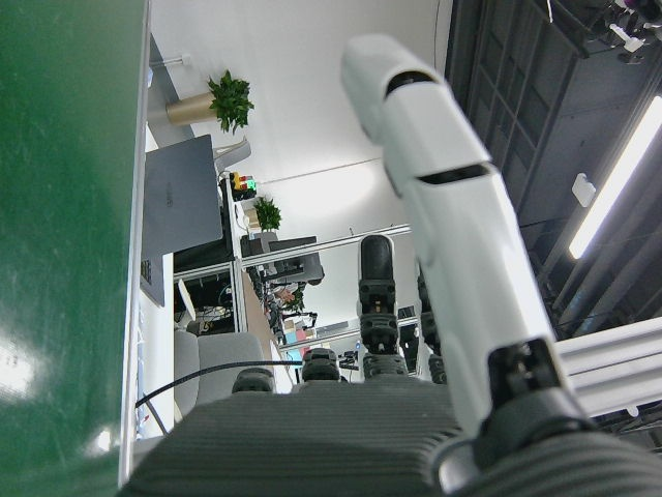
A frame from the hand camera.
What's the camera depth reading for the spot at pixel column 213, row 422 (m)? Approximately 0.188 meters.
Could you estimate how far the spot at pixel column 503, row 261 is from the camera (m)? Looks like 0.170 meters.
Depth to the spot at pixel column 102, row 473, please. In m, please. It's 0.252 meters away.
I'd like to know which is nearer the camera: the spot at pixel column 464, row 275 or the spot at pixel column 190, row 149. That would be the spot at pixel column 464, row 275.
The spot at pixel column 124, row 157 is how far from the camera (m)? About 0.388 meters.
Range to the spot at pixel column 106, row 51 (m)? The depth is 0.406 meters.
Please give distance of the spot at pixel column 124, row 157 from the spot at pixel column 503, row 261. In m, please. About 0.326 meters.
